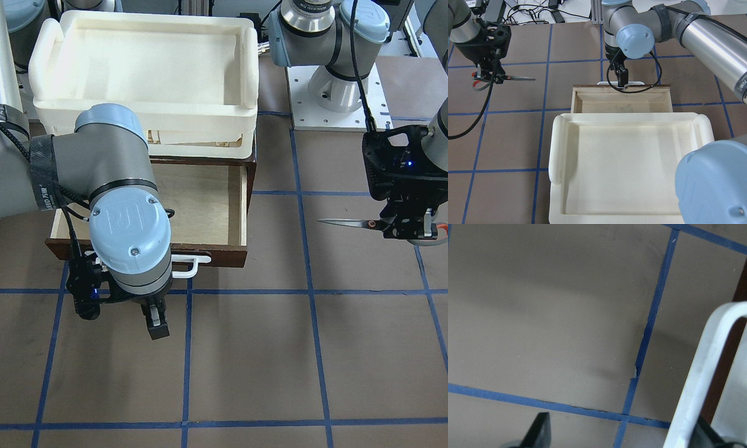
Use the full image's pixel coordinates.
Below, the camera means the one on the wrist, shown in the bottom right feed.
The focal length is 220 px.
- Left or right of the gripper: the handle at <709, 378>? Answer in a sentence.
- To center on the handle at <709, 378>, the arm must translate right.
